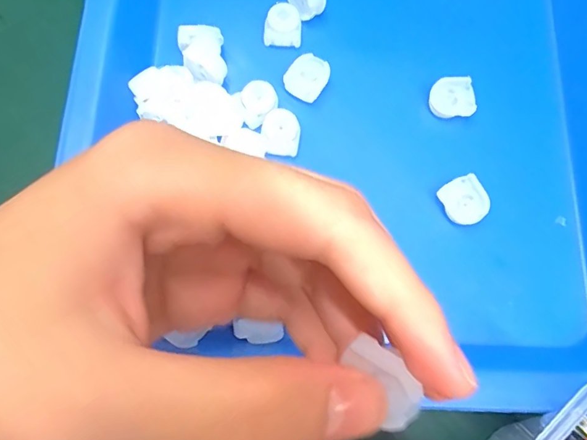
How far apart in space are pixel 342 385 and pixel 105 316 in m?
0.05

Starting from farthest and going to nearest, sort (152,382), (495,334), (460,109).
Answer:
(460,109) → (495,334) → (152,382)

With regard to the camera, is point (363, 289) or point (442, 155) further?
point (442, 155)

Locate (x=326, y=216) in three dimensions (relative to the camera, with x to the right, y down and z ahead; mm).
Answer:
(6, -1, 91)

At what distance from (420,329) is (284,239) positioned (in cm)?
3.1

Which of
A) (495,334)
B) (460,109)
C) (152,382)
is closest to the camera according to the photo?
(152,382)

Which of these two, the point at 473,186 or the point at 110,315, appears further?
the point at 473,186

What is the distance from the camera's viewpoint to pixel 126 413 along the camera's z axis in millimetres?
83

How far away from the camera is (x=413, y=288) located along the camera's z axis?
93mm

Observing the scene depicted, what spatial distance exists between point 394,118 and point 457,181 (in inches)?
1.62

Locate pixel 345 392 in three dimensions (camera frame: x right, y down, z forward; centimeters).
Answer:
(1.0, 3.3, 9.3)

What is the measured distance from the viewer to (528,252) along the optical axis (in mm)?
194

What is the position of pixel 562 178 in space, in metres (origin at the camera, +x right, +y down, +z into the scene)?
(0.114, -0.018, 0.204)

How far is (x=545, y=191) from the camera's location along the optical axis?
0.20 meters

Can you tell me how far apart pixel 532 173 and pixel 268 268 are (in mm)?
140

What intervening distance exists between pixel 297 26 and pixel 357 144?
6.0 centimetres

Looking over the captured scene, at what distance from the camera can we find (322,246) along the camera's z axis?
0.09 meters

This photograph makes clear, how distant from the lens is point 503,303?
0.19 m

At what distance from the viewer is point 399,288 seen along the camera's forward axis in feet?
0.30

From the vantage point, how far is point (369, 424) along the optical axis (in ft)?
0.31

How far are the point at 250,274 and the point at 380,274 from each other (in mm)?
50

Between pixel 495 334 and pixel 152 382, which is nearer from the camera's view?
pixel 152 382

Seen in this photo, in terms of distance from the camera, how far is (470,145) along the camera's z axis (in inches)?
8.31
